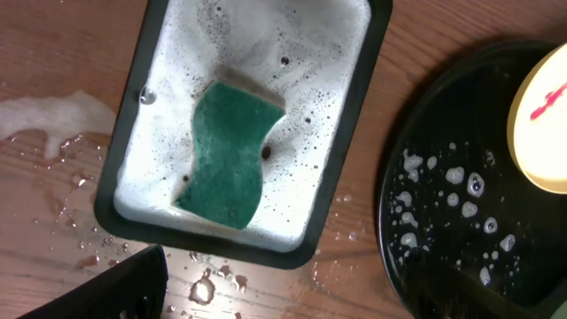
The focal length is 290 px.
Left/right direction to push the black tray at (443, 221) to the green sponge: left.
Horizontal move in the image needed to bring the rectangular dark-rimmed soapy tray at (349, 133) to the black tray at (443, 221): right.
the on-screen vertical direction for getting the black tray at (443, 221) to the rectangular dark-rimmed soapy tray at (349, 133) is up
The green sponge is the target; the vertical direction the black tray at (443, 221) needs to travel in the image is up.
